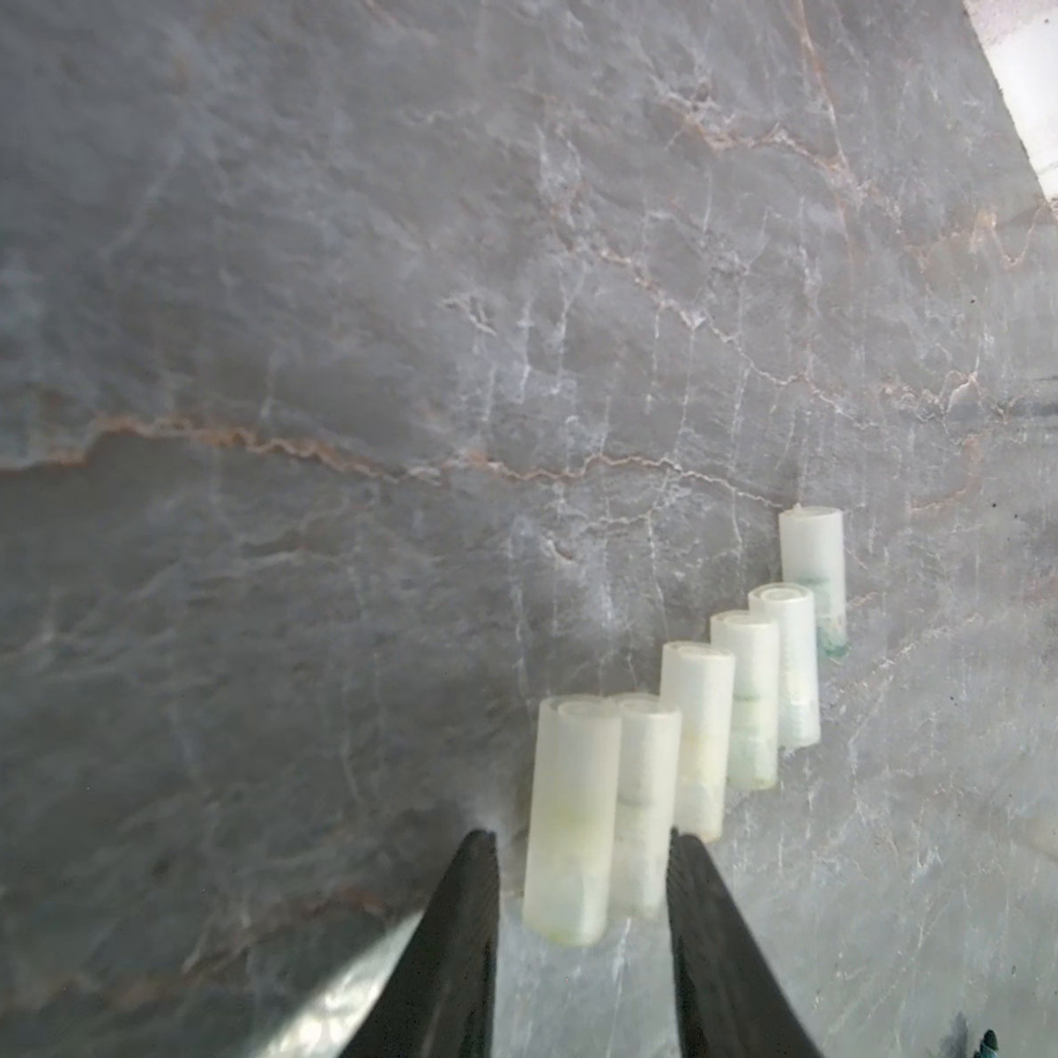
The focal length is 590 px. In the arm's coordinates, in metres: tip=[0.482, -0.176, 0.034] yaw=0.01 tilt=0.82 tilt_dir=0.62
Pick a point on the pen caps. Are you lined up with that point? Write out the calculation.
Pen caps: pixel (692, 733)
Spot straight below the gripper: (551, 844)
Offset right in the image ~ 0.035 m
Offset up in the image ~ 0.010 m
Image right, in the arm's axes = (cos(yaw), sin(yaw)) = (cos(0.01), sin(0.01)) = (1.000, 0.010)
Image up, in the arm's axes = (-sin(yaw), cos(yaw)) = (-0.010, 1.000)
Move = offset right * image right + offset up * image up = 0.035 * (1.000, 0.010) + 0.010 * (-0.010, 1.000) = (0.035, 0.010) m
New position = tip + move = (0.482, -0.176) + (0.035, 0.010) = (0.517, -0.166) m
Distance to move = sqrt(0.035**2 + 0.010**2) = 0.036 m
Lined up (within 0.02 m)? 0.036 >= 0.02, so no
